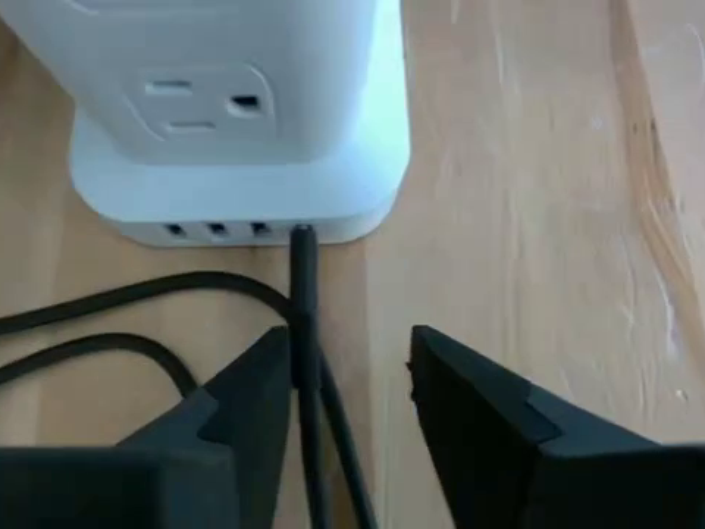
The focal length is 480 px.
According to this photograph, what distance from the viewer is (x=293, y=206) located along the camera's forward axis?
10.7 centimetres

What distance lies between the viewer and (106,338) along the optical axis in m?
0.12

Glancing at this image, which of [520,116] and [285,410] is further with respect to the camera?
[520,116]

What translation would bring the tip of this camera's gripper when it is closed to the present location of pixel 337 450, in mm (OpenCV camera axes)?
(-5, 27, 7)

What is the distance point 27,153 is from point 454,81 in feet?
0.43

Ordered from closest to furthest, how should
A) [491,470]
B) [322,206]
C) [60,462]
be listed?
[60,462] < [491,470] < [322,206]

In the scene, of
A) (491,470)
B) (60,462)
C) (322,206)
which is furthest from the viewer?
(322,206)

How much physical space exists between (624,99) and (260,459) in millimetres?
145

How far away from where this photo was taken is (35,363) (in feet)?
0.38

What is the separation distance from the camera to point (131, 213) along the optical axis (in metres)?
0.11

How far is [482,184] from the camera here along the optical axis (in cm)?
13.8

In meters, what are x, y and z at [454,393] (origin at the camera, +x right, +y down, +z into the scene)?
(0.017, 0.022, 0.083)

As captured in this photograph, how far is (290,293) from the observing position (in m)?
0.12

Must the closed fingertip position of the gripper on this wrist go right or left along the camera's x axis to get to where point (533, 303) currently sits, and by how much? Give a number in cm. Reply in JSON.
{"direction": "right", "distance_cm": 4.7}

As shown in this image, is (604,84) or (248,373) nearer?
(248,373)

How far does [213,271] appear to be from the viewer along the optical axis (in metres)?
0.13

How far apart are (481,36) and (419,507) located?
0.446 ft

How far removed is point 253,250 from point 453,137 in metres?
0.07

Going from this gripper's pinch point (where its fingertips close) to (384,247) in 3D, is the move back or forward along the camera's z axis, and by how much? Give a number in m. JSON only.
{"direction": "forward", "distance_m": 0.022}

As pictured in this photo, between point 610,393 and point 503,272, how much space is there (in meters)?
0.04

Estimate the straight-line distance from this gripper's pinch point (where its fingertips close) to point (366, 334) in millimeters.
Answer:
16

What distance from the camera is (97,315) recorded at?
123mm

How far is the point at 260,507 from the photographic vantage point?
0.07 metres

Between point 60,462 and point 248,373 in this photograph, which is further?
point 248,373

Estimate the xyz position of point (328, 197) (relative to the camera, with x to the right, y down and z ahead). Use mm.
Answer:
(-6, -15, 108)

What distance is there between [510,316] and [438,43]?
86mm

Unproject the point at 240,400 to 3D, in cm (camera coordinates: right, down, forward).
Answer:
(-1.6, 2.0, 6.7)
